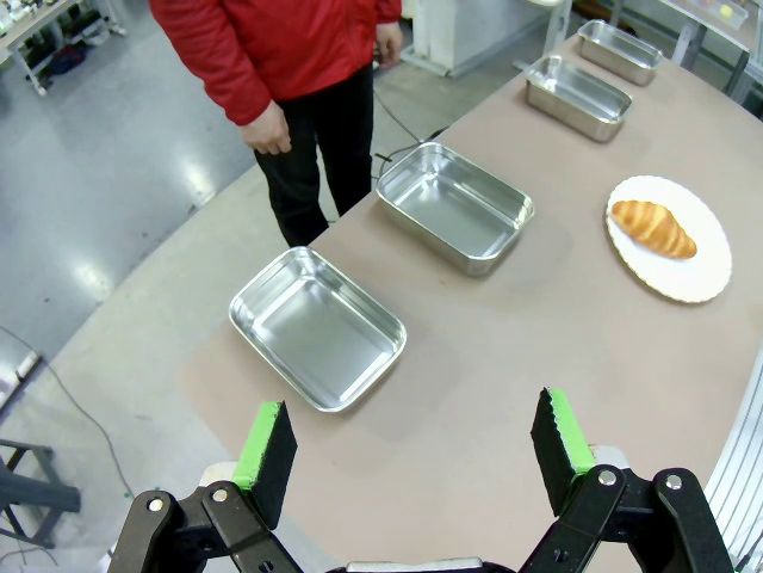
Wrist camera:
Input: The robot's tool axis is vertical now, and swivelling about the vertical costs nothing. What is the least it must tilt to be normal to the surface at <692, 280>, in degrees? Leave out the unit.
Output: 9
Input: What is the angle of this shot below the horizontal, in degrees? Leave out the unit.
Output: 61
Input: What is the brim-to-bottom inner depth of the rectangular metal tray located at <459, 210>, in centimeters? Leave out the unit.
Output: 5.5
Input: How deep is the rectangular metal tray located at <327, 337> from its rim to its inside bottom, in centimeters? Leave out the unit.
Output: 5.3
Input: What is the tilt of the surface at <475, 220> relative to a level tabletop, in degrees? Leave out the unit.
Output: 1
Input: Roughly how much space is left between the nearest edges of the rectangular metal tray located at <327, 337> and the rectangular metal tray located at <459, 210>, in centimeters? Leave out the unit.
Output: 9.7
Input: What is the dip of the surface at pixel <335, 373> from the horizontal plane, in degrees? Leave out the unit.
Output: 1
